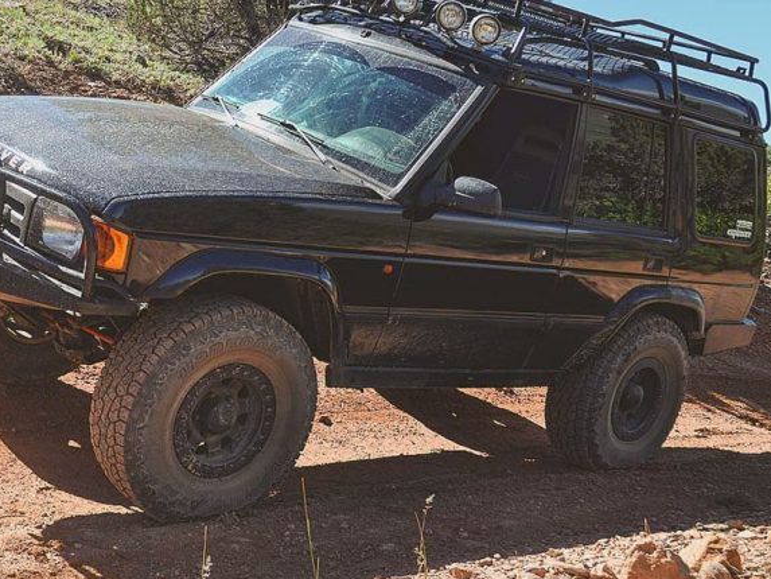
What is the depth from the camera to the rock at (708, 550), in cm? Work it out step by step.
Edge pixels: (680, 552), (740, 554)
Actual size across the line of sight ≈ 22.9 cm
Size in the image = √((740 − 680)² + (554 − 552)²) = 60 px
Focal length ≈ 980 px
Depth = focal length × actual size ÷ size in the image = 980 × 22.9 ÷ 60 = 374.0 cm
